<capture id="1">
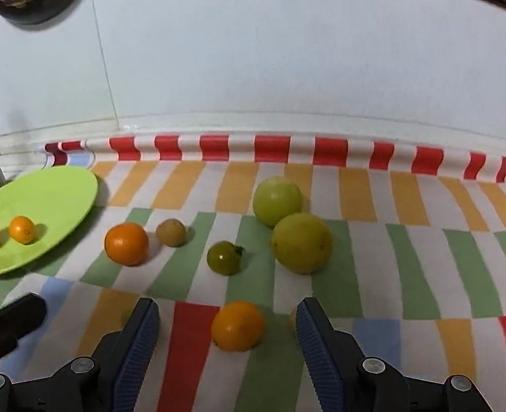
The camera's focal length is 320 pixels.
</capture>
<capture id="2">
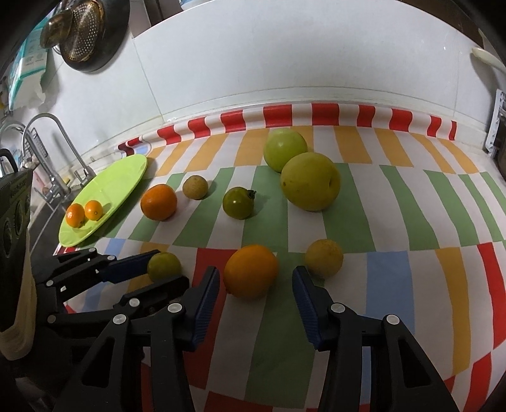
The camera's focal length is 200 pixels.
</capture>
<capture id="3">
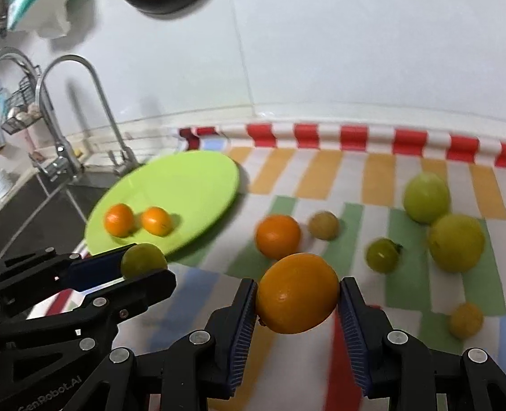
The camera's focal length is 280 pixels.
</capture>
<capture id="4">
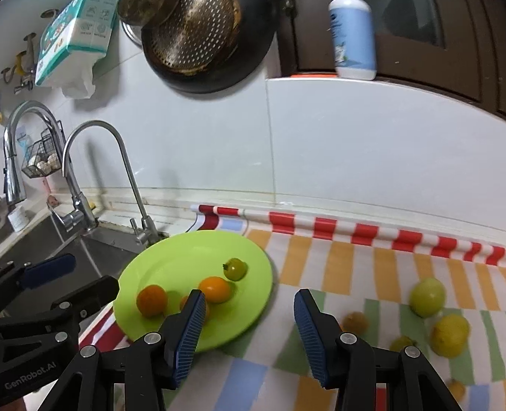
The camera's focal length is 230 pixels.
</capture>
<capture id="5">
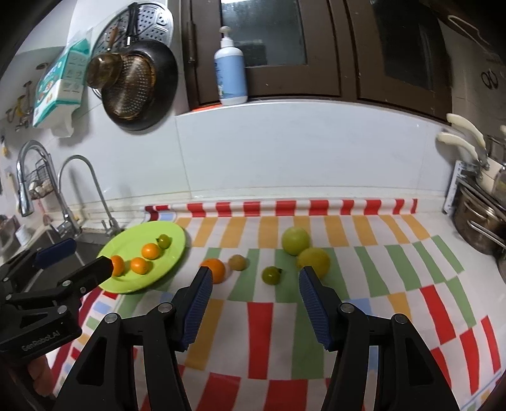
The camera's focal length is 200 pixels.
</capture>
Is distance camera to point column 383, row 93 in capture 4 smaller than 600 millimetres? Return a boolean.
true
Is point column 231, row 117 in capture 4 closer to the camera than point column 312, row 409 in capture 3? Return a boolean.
false
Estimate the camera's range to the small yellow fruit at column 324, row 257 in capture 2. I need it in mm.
approx. 115 millimetres
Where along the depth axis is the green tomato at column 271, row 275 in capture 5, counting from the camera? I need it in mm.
approx. 271 millimetres
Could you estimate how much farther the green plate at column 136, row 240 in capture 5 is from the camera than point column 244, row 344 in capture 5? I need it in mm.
approx. 189 millimetres
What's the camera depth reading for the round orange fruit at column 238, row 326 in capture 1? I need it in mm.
approx. 193 millimetres
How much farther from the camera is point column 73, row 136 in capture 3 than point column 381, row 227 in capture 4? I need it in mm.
368 millimetres
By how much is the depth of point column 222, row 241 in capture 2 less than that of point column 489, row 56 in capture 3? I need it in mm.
39 millimetres
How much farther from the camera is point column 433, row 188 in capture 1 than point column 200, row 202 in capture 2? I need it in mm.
151 millimetres
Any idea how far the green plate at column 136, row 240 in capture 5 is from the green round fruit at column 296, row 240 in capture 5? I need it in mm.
approx. 352 millimetres
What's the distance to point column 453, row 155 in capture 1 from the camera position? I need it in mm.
approx. 358 millimetres
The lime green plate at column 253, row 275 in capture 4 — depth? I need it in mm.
approx. 283 millimetres
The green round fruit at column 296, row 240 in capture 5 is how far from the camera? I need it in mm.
approx. 314 millimetres
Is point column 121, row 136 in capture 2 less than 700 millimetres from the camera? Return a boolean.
true
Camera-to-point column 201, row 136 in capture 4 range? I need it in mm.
approx. 377 millimetres
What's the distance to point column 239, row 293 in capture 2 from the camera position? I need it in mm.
approx. 114 millimetres
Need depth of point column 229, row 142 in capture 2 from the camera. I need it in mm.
approx. 288 millimetres
